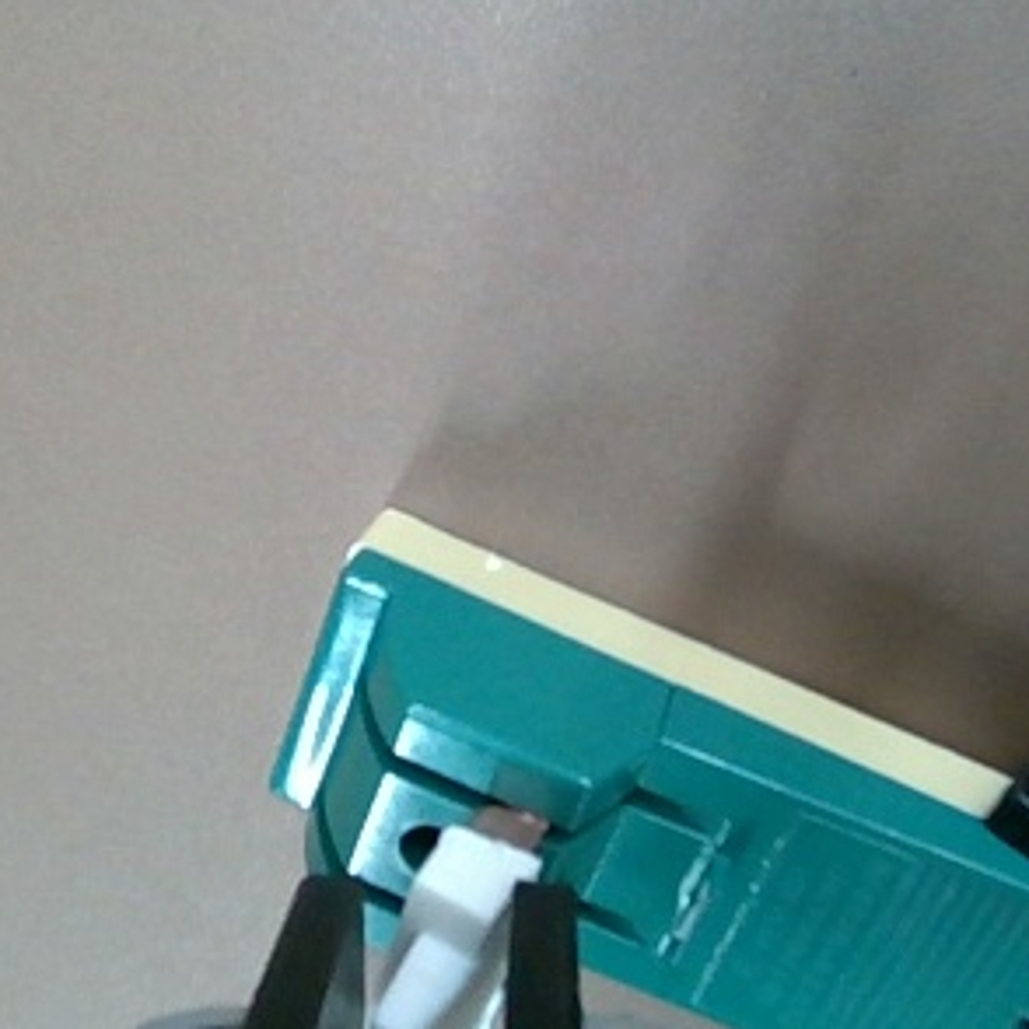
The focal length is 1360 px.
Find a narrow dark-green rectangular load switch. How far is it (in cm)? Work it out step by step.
Location: (782, 862)
Endpoints: (626, 980), (759, 672)
Apparent size = sqrt((759 - 626)^2 + (980 - 672)^2) = 335 px
Actual size ≈ 5.0 cm
Distance from the camera = focal length * actual size / apparent size = 1360 * 5.0 / 335 = 20.3 cm
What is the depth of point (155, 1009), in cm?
26.5
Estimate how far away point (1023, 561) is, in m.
0.200
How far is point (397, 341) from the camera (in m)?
0.210
